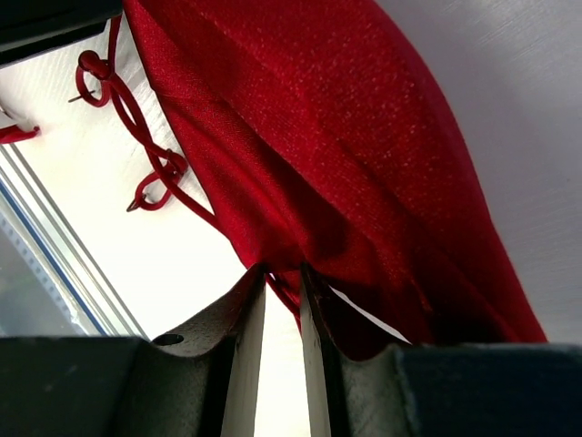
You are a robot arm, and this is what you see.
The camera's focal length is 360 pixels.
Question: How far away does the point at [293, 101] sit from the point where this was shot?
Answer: Somewhere near 4.3 inches.

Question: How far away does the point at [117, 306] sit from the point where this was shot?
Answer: Somewhere near 11.3 inches.

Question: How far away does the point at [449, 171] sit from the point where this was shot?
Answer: Somewhere near 3.6 inches.

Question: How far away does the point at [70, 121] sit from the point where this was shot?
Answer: Somewhere near 8.0 inches.

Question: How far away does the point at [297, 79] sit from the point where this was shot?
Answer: Somewhere near 4.0 inches.

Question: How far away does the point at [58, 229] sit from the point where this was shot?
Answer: Somewhere near 11.1 inches.

